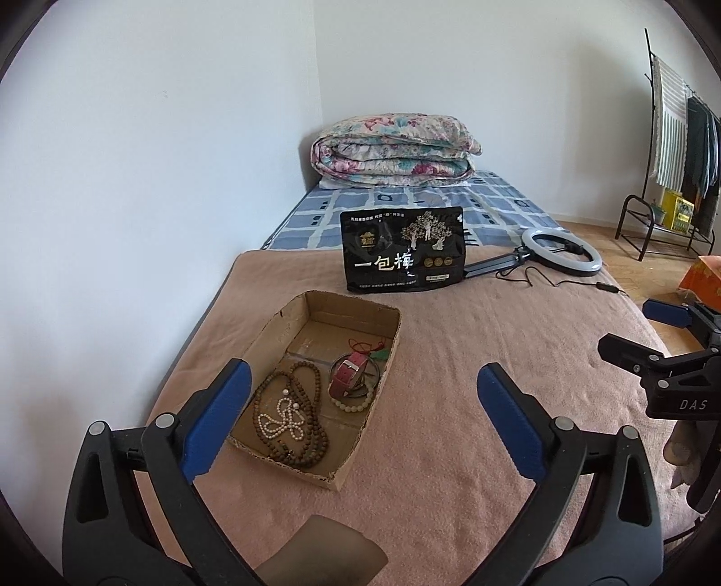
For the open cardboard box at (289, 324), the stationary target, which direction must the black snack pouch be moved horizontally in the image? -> left
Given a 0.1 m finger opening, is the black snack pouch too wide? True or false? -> true
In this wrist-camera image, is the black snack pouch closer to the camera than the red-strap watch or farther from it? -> farther
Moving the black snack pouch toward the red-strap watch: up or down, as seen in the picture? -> down
